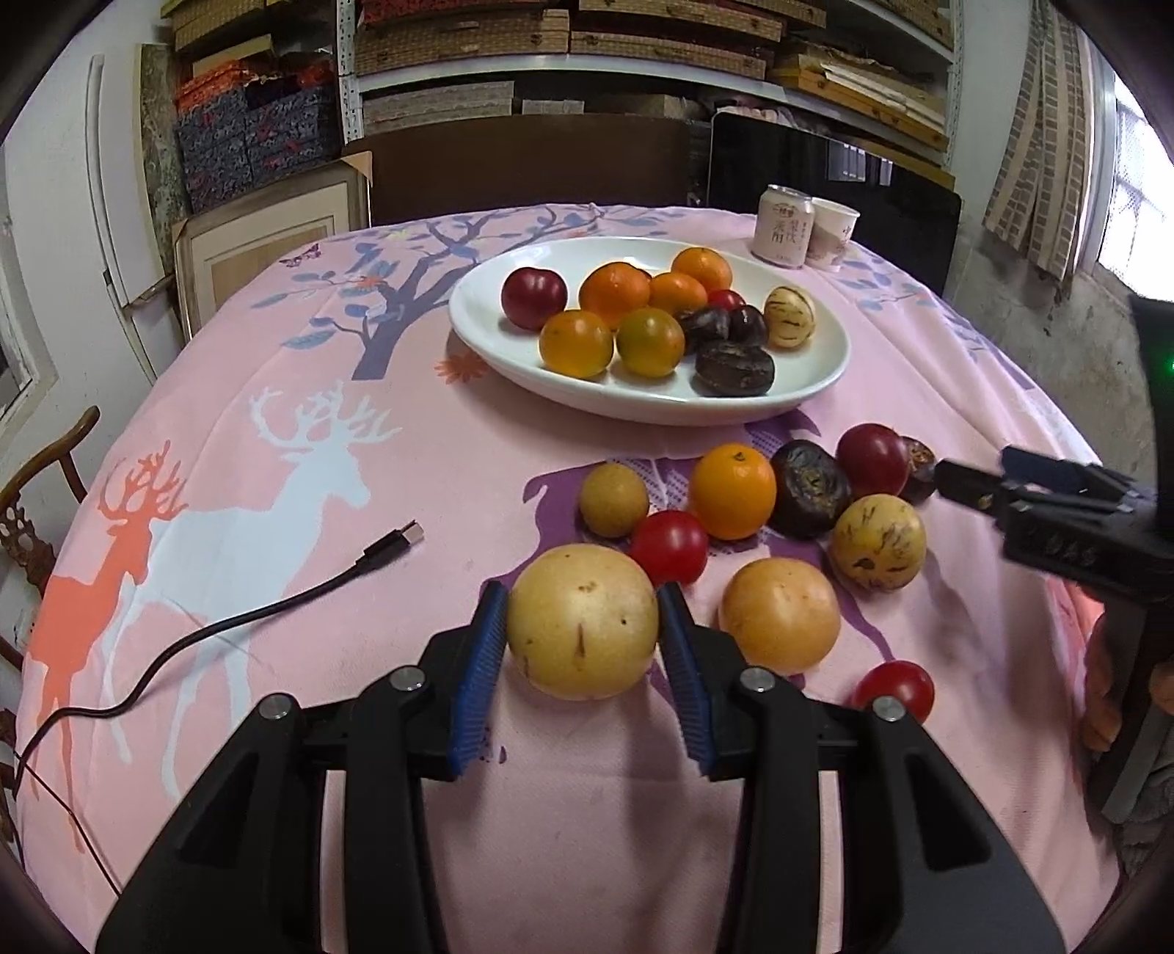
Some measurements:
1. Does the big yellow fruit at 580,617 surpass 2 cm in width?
Yes
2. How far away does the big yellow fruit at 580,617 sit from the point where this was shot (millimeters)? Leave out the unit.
103
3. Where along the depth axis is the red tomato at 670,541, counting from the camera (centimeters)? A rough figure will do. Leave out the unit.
15
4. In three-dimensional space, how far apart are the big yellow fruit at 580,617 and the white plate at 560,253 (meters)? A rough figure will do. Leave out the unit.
0.32
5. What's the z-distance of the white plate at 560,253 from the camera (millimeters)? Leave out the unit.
337
